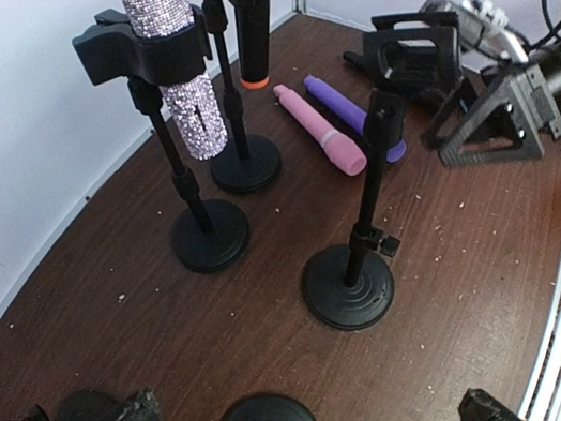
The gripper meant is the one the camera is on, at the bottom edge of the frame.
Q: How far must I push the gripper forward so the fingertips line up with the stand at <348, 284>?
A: 294 mm
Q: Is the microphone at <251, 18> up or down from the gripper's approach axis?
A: up
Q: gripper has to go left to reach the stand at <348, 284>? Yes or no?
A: no
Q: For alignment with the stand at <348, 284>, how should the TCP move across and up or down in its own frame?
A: 45 mm right, 147 mm down
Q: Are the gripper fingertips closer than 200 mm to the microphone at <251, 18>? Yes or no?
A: no
